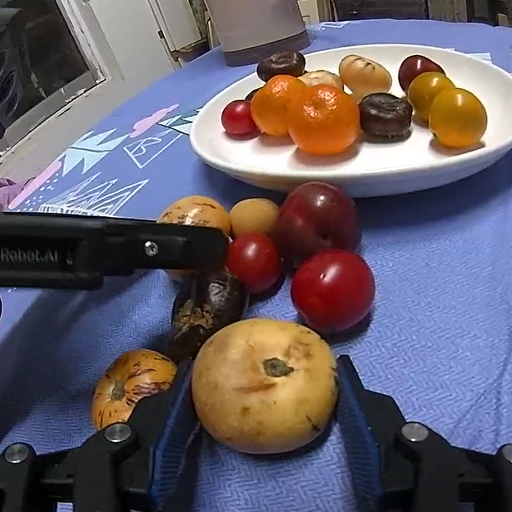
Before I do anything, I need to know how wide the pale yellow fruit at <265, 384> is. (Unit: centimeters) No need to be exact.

About 5 cm.

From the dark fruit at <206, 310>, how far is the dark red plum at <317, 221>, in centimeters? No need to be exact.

I'd say 6 cm.

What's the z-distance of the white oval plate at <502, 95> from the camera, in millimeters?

I'd say 190 mm.

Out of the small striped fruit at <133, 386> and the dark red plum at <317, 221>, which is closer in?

The small striped fruit is in front.

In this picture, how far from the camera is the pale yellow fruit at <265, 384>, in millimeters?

The depth is 96 mm.

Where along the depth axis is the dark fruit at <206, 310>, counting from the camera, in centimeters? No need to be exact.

14 cm from the camera.

